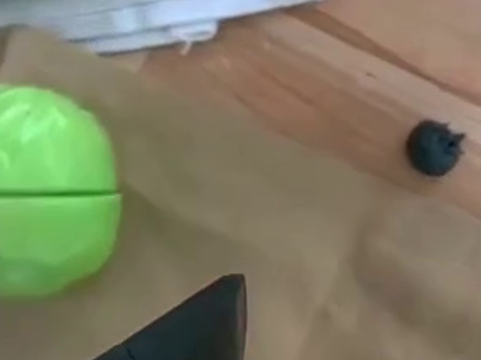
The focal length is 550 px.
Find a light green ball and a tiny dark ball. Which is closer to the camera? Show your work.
Light green ball: at (4, 166), depth ≈ 11.9 cm
Tiny dark ball: at (432, 147), depth ≈ 14.7 cm
Compare the depths: 11.9 < 14.7
Closer to the camera: light green ball
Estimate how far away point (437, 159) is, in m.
0.15
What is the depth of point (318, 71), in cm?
16.0
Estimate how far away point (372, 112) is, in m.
0.16
